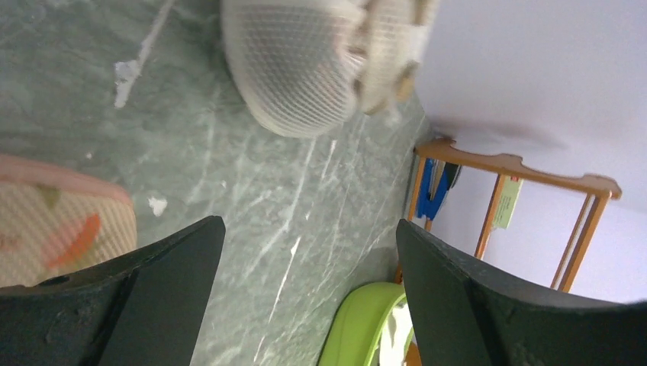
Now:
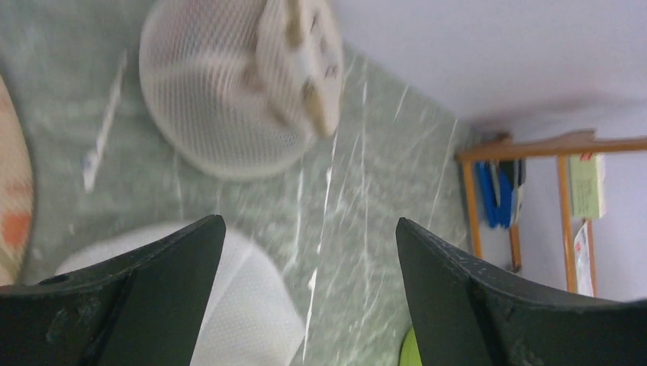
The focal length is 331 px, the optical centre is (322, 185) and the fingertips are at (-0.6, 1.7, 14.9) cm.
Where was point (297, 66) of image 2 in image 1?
[412, 43]
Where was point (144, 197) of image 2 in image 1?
[177, 129]
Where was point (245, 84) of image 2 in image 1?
[356, 42]
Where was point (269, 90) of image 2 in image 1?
[374, 57]
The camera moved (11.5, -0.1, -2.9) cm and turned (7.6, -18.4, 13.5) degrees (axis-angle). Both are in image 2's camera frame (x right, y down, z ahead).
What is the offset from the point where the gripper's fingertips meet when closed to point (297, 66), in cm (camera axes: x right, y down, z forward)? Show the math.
In image 1: (412, 43)
Lens distortion: small
With the camera's turn undone = (412, 43) rotated by (-7.6, 18.4, -13.5) degrees = (496, 46)
Parallax in x = 496 - 297 = 199 px
Pixels from centre = 496 - 322 = 174 px
Depth = (focal length · move right - pixels from centre · move ahead) / parallax = (331 · 11.5 - 174 · (-2.9)) / 199 = (3806.5 - (-504.6)) / 199 = 4311.1 / 199 = 21.7 cm
Right of the camera = (x - centre x) · depth / focal length = (297 - 322) · 21.7 / 331 = -1.6 cm
Down from the camera = (y - centre y) · depth / focal length = (66 - 185) · 21.7 / 331 = -7.8 cm
From the fingertips = (right, down, depth) - fingertips = (-1.6, -7.8, 21.7) - (-0.6, 1.7, 14.9) = (-1.0, -9.5, 6.8) cm
Between the fingers? no
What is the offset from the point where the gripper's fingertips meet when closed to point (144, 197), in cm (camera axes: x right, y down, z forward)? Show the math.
In image 1: (177, 129)
Lens distortion: small
With the camera's turn undone = (177, 129) rotated by (-7.6, 18.4, -13.5) degrees = (288, 196)
Parallax in x = 288 - 144 = 144 px
Pixels from centre = 288 - 322 = -34 px
Depth = (focal length · move right - pixels from centre · move ahead) / parallax = (331 · 11.5 - (-34) · (-2.9)) / 144 = (3806.5 - 98.6) / 144 = 3707.9 / 144 = 25.7 cm
Right of the camera = (x - centre x) · depth / focal length = (144 - 322) · 25.7 / 331 = -13.8 cm
Down from the camera = (y - centre y) · depth / focal length = (197 - 185) · 25.7 / 331 = 0.9 cm
From the fingertips = (right, down, depth) - fingertips = (-13.8, 0.9, 25.7) - (-0.6, 1.7, 14.9) = (-13.2, -0.8, 10.8) cm
Between the fingers? no
